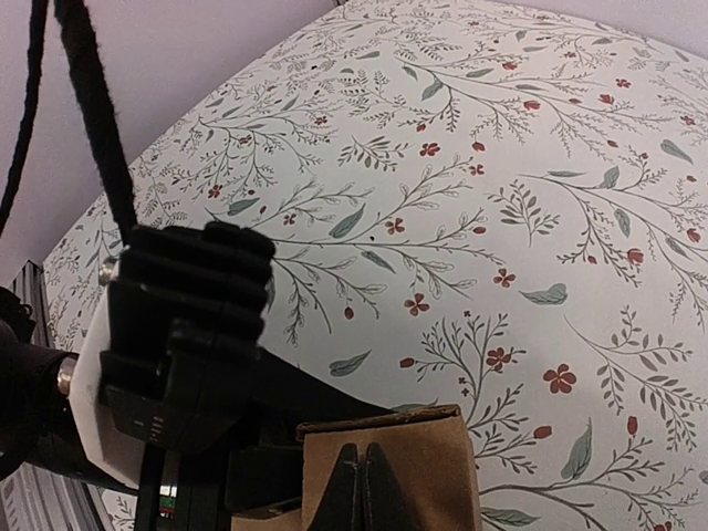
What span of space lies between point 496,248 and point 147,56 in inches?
21.50

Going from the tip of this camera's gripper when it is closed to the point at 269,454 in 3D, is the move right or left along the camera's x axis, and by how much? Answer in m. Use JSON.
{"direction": "left", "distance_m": 0.028}

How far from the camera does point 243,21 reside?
0.524m

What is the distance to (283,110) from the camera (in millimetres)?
398

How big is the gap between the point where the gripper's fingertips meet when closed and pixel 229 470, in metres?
0.041

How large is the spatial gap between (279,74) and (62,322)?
412 mm

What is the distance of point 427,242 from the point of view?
242 mm

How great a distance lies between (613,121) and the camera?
9.77 inches

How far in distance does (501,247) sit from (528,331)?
0.190 feet

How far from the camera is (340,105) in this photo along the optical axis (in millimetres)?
367

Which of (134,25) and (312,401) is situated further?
(134,25)

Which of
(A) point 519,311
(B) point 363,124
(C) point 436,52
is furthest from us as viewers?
(C) point 436,52

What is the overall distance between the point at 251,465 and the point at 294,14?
705mm

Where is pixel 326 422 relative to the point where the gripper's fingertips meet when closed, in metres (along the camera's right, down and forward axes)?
(-0.011, 0.001, 0.027)

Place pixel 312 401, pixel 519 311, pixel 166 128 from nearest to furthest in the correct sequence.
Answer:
pixel 312 401 → pixel 519 311 → pixel 166 128

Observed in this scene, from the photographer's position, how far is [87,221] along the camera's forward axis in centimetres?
42.8

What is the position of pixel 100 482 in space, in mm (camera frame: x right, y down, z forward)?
(-103, 89, 110)

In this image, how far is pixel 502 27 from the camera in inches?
14.83

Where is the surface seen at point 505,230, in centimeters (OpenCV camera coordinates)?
(9.6, -2.1, 22.9)

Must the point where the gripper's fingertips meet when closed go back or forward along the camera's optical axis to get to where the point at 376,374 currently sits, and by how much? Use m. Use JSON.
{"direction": "forward", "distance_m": 0.111}

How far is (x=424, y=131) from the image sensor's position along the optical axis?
30.4cm

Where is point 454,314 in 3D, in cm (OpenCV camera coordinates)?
(5.6, 2.9, 20.9)

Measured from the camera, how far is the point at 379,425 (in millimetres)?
104

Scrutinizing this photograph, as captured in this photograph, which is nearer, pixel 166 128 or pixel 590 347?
pixel 590 347

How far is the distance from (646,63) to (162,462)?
1.611 feet

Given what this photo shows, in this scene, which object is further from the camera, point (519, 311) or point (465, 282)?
point (465, 282)

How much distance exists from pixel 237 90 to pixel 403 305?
421mm
